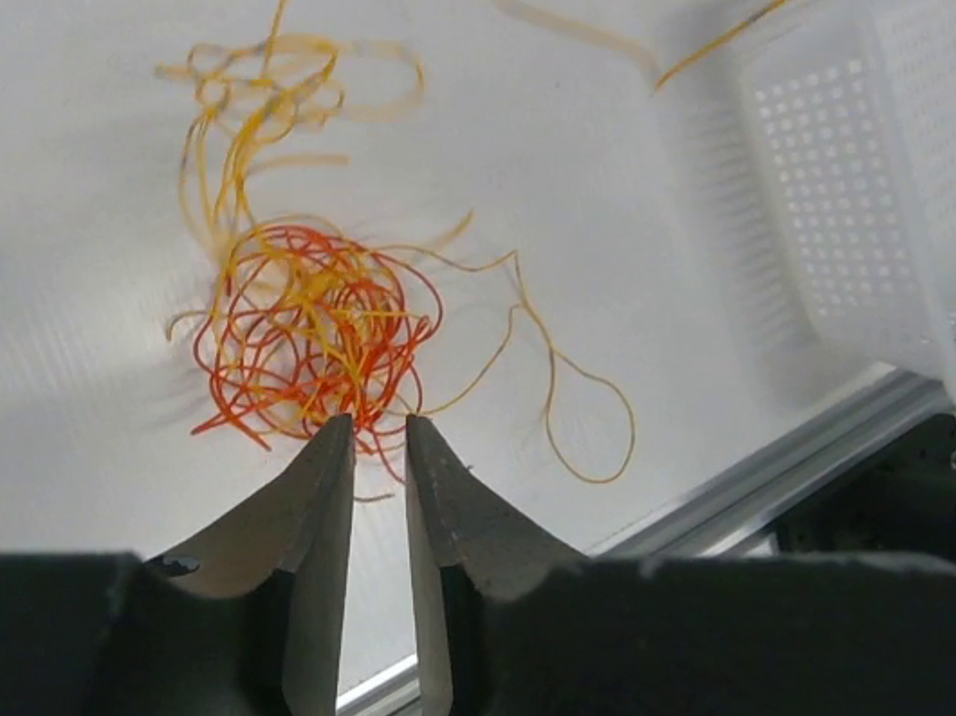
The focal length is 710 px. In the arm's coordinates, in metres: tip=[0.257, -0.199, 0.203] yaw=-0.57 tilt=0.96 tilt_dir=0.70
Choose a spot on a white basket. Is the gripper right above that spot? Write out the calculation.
White basket: pixel (846, 94)
Going straight down, the gripper lands at: (224, 392)
Gap right in the picture ≈ 0.310 m
Gap up in the picture ≈ 0.152 m
Picture right, in the arm's axes = (cos(yaw), sin(yaw)) = (cos(-0.57), sin(-0.57)) = (0.842, -0.540)
Picture up, in the arm's axes = (-sin(yaw), cos(yaw)) = (0.540, 0.842)
Move = gap right × picture right + gap up × picture up = 0.310 × (0.842, -0.540) + 0.152 × (0.540, 0.842) = (0.343, -0.039) m
Goal = tip + move = (0.257, -0.199) + (0.343, -0.039) = (0.600, -0.238) m
Distance to move = √(0.343² + (-0.039)²) = 0.345 m
Lined up (within 0.02 m)? 0.345 ≥ 0.02, so no
